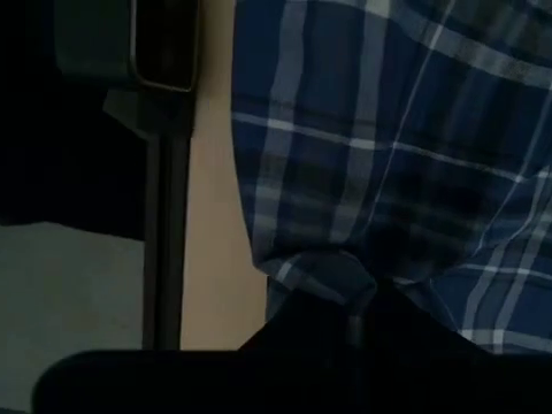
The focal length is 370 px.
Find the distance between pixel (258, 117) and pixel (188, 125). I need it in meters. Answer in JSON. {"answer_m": 0.056}
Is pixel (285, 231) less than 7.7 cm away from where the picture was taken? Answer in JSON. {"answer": false}
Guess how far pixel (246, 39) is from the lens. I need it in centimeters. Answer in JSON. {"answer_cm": 12.1}
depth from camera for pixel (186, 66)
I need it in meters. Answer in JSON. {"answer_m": 0.145}
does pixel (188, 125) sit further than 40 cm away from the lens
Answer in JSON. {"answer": false}
